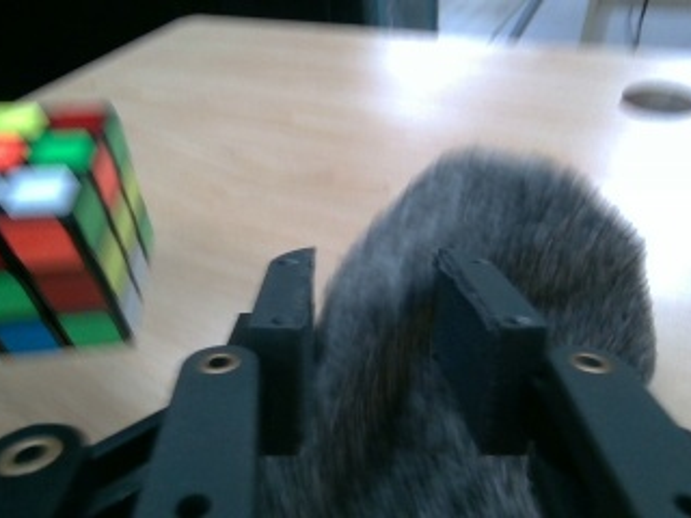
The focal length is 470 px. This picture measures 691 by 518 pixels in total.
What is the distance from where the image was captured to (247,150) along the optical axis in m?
0.348

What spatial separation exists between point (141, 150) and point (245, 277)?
18.6 centimetres

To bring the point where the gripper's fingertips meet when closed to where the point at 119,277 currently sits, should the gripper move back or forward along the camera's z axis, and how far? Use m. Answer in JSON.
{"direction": "forward", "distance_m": 0.029}

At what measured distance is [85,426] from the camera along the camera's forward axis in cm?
19.9

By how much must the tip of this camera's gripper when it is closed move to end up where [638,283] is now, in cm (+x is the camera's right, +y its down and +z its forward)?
(8.2, 0.1, 3.1)

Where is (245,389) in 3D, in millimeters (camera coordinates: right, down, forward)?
(-13, 17, 60)

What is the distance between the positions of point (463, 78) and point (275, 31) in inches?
10.04

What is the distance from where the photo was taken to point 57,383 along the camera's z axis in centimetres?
21.6

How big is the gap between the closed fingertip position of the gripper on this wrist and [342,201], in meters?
0.181

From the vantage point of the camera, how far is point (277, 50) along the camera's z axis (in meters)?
0.487

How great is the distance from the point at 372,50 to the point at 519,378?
0.443 m

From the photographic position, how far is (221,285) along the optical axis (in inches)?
9.81

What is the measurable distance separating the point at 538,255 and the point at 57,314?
0.452 ft

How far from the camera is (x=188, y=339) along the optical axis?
22.5cm

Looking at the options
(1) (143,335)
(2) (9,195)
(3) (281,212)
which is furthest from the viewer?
(3) (281,212)

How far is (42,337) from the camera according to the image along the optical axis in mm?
139

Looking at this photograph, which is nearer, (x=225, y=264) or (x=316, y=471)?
(x=316, y=471)

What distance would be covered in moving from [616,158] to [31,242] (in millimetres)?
305

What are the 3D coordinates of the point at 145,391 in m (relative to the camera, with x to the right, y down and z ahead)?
(-0.089, 0.059, 0.207)

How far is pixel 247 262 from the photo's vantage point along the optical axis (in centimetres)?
26.0

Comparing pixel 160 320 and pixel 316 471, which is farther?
pixel 160 320

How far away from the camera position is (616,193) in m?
0.265

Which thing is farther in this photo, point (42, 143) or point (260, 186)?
point (260, 186)

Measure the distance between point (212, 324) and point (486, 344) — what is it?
0.180m

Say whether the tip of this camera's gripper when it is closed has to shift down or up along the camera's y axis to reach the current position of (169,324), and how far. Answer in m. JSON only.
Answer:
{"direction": "down", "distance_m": 0.027}

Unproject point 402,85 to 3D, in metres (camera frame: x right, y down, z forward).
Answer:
(0.048, -0.146, 0.393)

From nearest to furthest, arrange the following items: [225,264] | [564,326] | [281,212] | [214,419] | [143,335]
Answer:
[214,419] → [564,326] → [143,335] → [225,264] → [281,212]
